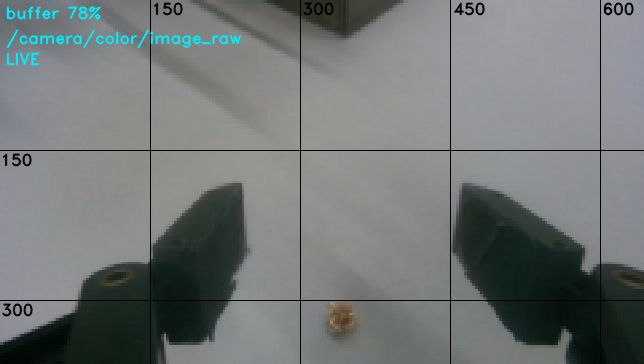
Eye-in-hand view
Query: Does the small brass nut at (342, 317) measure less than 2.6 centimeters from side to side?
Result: yes
